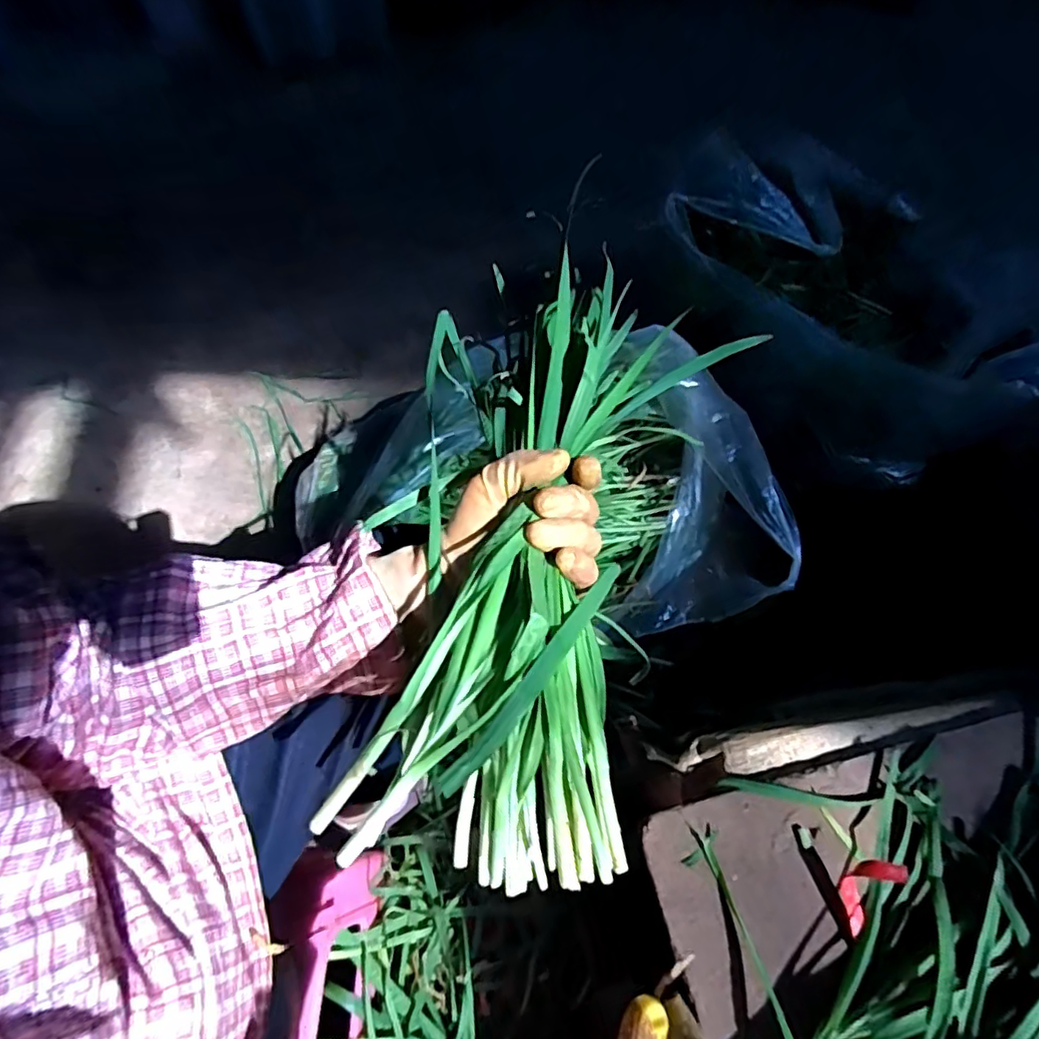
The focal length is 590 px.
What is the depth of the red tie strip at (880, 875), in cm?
37.9
